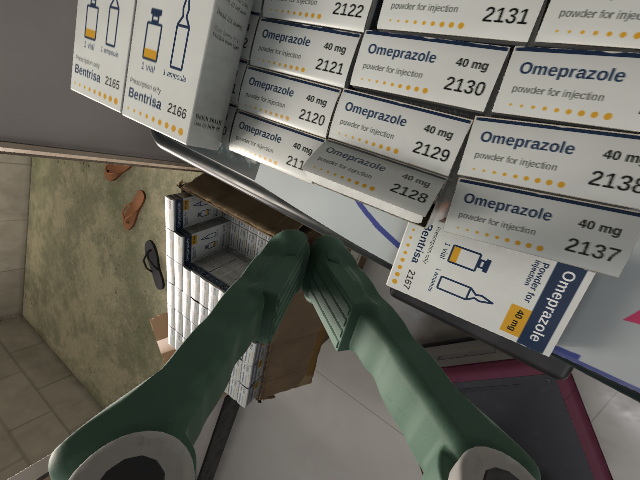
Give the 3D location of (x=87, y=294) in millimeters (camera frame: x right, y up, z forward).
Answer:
(-1448, -339, 1916)

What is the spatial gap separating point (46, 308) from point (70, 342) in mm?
352

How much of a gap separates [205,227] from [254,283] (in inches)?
22.66

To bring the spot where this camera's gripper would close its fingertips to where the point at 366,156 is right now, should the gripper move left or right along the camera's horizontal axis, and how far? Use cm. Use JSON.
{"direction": "right", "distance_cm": 2.9}

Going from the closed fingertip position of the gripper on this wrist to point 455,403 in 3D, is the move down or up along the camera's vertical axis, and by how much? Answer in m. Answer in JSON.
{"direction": "down", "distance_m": 0.031}

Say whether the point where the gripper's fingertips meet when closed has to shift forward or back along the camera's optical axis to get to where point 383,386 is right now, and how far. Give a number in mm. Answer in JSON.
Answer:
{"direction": "back", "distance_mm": 46}

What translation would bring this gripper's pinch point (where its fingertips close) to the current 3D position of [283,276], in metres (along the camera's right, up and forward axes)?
(-0.005, -0.003, -0.033)

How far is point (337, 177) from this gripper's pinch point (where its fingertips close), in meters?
0.042

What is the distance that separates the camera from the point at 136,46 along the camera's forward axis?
0.606 feet

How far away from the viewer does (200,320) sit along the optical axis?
25.16 inches

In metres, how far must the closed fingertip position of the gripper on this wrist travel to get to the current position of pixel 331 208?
0.168

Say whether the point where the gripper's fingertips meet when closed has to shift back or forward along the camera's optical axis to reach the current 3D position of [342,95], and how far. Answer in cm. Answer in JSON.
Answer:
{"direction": "forward", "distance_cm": 2.0}

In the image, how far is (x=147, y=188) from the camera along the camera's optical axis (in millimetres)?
1520

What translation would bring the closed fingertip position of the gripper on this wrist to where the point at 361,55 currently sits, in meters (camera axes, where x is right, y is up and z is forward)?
(0.027, 0.098, 0.013)

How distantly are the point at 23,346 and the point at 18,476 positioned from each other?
1.959m

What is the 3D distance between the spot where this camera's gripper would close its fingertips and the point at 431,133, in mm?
80

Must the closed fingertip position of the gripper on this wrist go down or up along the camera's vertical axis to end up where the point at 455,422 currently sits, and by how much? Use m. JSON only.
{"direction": "down", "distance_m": 0.033}

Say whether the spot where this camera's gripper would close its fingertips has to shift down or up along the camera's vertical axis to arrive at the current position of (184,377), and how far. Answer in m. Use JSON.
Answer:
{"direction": "down", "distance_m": 0.020}

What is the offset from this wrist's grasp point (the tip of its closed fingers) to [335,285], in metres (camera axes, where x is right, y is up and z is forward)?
(0.012, -0.007, -0.028)

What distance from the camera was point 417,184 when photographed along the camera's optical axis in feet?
0.447
